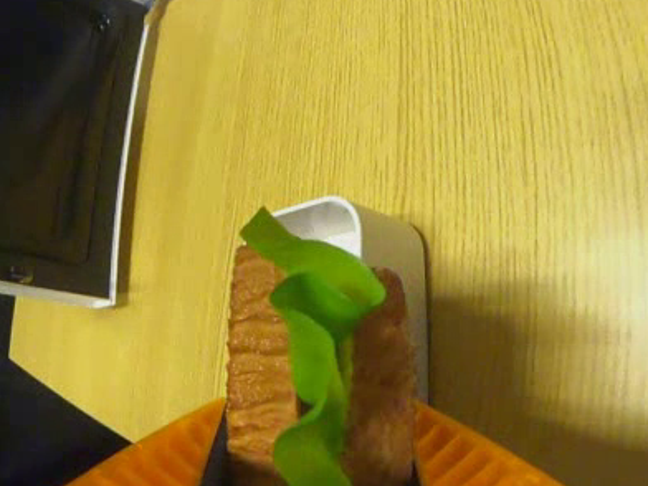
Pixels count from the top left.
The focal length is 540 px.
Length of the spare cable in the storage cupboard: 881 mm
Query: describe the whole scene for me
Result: A gripper with orange ridged fingers is over a light wood-grain table, with a brown textured item and a wavy green strip between the fingers. A white, open container with rounded corners sits just behind it. At the upper left there's a black object with a pale rim, and the area past the table's edge at the lower left is dark.
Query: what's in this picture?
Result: A close view of a brown item with a wavy green strip between orange gripper fingers, in front of a white container on a wooden table.
Query: how far away is the white rectangular dish at pixel (384,240) from the camera in this shot
Roughly is fine. Answer in a sentence.
Result: The depth is 8 inches.
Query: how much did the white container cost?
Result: Can't tell from the photo.
Query: The pale wooden table at pixel (647,57) or the point at (443,169): which one is farther away from the camera? Answer in a sentence.
Result: The point at (443,169) lies farther out.
Query: Which sits in front relative to the camera, the point at (212,169) or the point at (511,389)? Tell me briefly.
Result: Going with the point at (511,389).
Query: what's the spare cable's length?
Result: The spare cable is 881 mm long.
